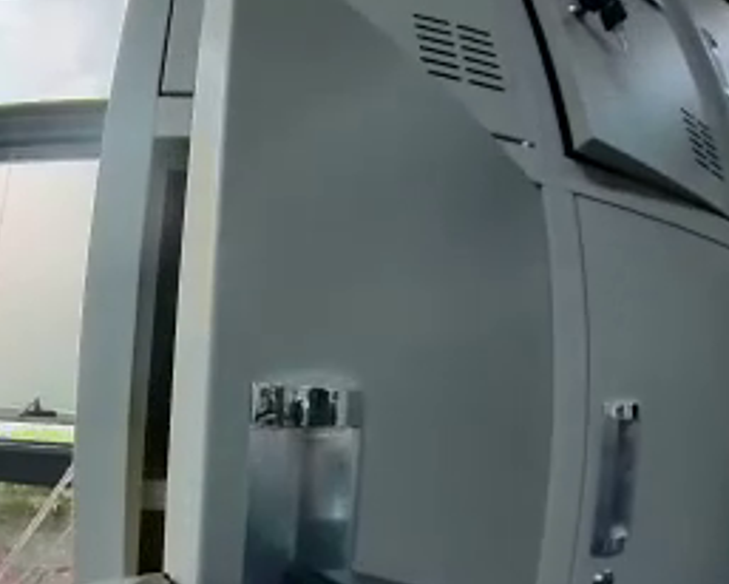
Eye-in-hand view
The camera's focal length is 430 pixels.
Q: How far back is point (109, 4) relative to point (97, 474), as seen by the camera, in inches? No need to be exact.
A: 34
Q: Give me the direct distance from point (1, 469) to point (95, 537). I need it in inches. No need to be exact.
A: 33
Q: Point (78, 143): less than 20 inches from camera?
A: No.
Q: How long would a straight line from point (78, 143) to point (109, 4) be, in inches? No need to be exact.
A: 21
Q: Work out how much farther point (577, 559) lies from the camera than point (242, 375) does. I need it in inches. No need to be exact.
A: 7
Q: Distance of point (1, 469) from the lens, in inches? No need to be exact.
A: 25
